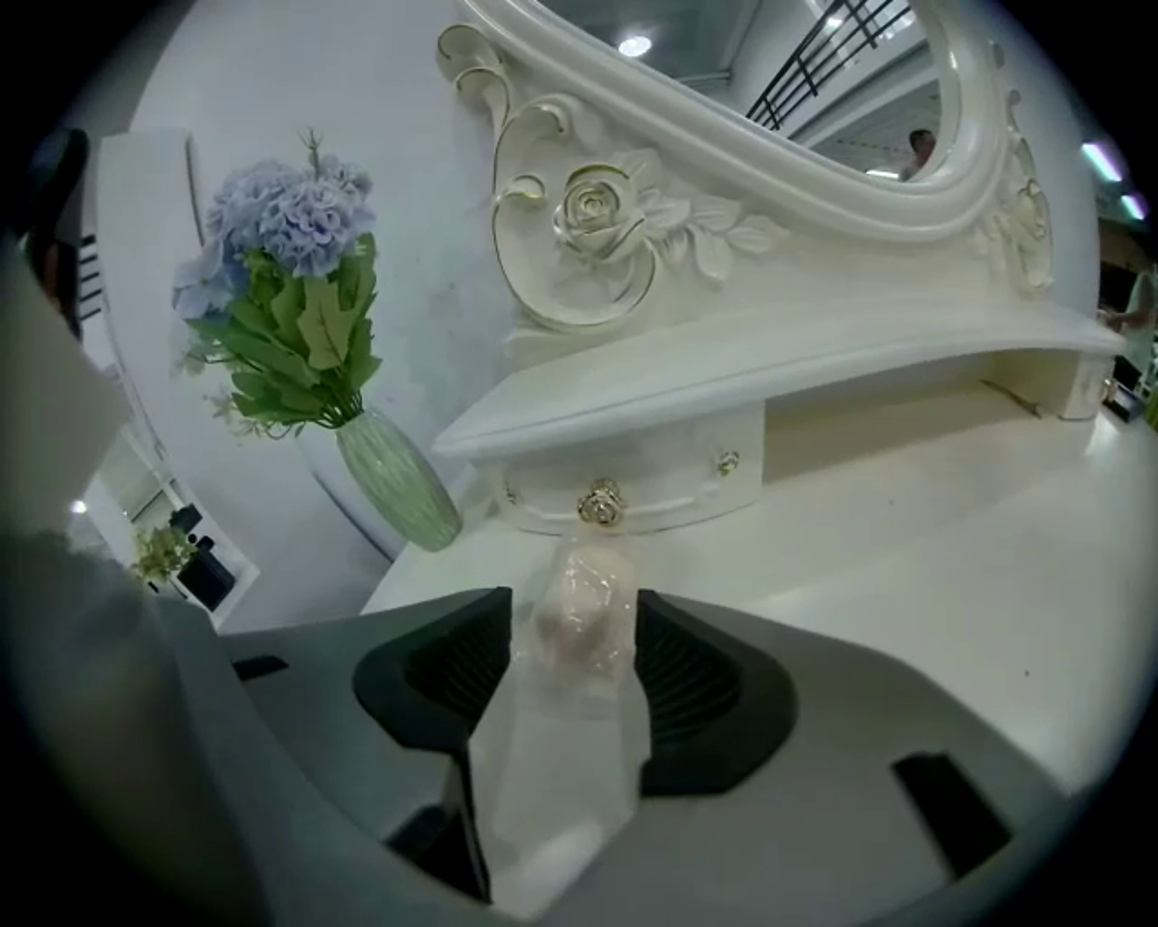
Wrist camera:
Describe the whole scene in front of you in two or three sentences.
A white vanity table with carved, gold-trimmed decoration and a mirror stands in front of you, with a small drawer on its top. To the left is a pale green vase of bluish-purple flowers with green leaves. Your black gripper fingers are around a clear, shiny plastic-looking item with a pinkish tint.

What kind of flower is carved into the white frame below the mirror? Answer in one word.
Rose

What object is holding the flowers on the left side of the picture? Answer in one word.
Vase

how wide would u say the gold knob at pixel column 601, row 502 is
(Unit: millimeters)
23 millimeters.

